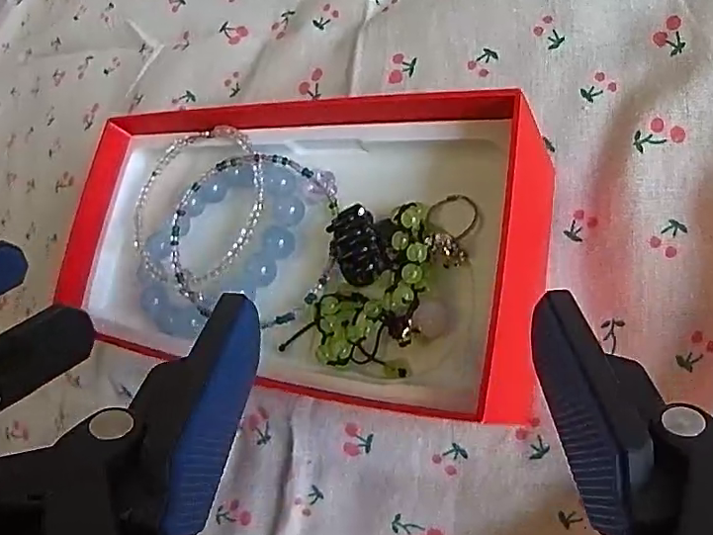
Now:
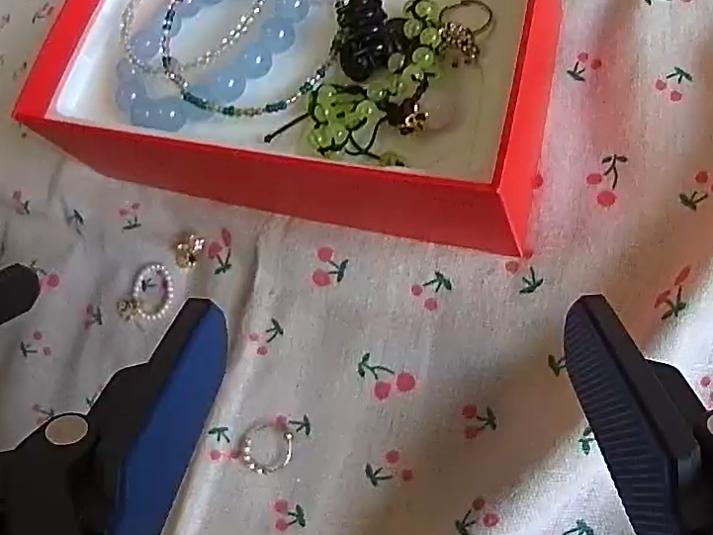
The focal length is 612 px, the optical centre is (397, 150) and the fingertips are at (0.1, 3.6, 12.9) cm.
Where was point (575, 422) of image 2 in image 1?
out of view
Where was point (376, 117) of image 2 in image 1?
[376, 328]
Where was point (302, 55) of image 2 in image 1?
[303, 260]
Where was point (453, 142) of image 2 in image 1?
[451, 343]
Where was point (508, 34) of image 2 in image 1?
[493, 226]
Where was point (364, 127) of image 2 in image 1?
[366, 339]
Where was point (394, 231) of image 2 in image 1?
[410, 412]
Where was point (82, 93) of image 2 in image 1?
[110, 293]
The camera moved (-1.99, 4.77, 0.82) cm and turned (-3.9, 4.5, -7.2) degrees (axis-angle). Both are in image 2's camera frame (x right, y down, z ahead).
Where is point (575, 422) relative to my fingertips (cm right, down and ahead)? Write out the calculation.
Match in image 1: out of view, so can't triangulate
Depth by eye: about 14.3 cm
Right of the camera: about 4.6 cm
Down from the camera: about 7.1 cm
Offset = (right, down, depth) - fingertips = (4.6, 7.1, 14.3) - (0.1, 3.6, 12.9) = (4.5, 3.5, 1.4) cm
Between the fingers? no
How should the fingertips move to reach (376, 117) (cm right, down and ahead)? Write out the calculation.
Match in image 1: (376, 328)
Lens distortion: small
With the camera's turn undone = (376, 328) rotated by (3.9, -4.5, 7.2) degrees = (309, 278)
Disparity in y = 278 - 117 = 161 px
Pixels from centre = 278 - 150 = 128 px
Depth = (focal length * move down - pixels from centre * move ahead) / disparity = (612 * 4.77 - 128 * 0.82) / 161 = (2919.24 - 104.96) / 161 = 2814.28 / 161 = 17.5 cm
Right of the camera = (x - centre x) * depth / focal length = (376 - 397) * 17.5 / 612 = -0.6 cm
Down from the camera = (y - centre y) * depth / focal length = (117 - 150) * 17.5 / 612 = -0.9 cm
Offset = (right, down, depth) - fingertips = (-0.6, -0.9, 17.5) - (0.1, 3.6, 12.9) = (-0.7, -4.5, 4.6) cm
Between the fingers? no
